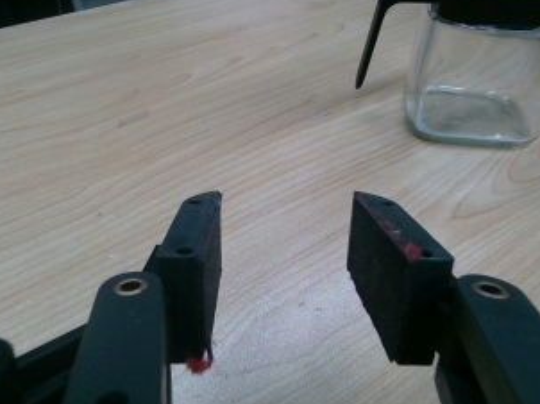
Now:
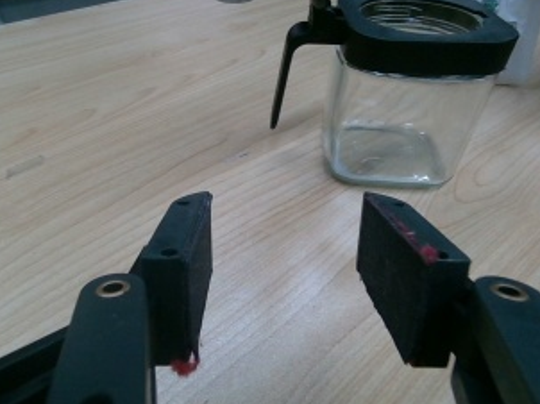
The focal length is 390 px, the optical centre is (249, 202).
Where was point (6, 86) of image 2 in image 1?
[111, 55]
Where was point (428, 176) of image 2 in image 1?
[512, 135]
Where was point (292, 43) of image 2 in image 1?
[385, 3]
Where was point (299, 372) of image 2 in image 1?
hidden
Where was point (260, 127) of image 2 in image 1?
[343, 91]
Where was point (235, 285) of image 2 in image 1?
[324, 217]
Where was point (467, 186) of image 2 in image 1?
out of view
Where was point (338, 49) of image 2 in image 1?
[430, 8]
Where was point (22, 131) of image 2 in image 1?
[128, 90]
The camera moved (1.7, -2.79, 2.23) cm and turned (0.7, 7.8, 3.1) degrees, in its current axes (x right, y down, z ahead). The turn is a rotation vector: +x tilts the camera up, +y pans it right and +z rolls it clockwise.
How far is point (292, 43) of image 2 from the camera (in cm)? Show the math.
Match in image 1: (385, 3)
Lens distortion: small
With the camera's turn undone = (385, 3) rotated by (-0.7, -7.8, -3.1) degrees = (317, 10)
Shift in y = 10 − 43 = -33 px
Pixels from centre = 10 − 202 = -192 px
Depth = (focal length × move down − pixels from centre × move ahead) / shift = (390 × (-2.79) − (-192) × 2.23) / (-33) = (-1088.1 − (-428.16)) / (-33) = -659.94 / (-33) = 20.0 cm
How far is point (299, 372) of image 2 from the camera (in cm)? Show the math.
Match in image 1: hidden, so can't triangulate
Depth by eye ≈ 14.1 cm
